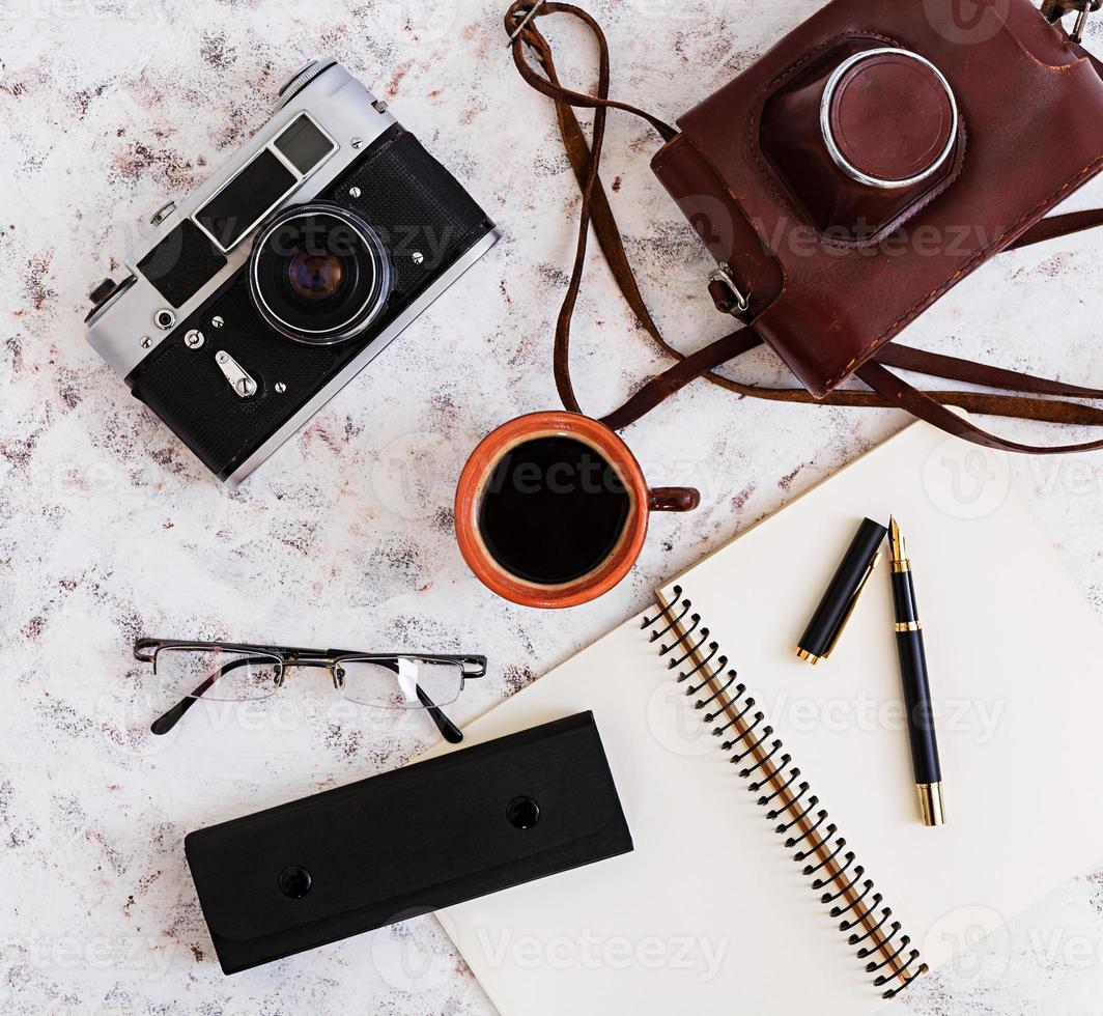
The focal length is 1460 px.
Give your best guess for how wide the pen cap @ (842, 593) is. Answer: 1.3 cm.
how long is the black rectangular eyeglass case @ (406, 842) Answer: 16.7 cm.
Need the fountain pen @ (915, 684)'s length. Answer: 12.1 cm.
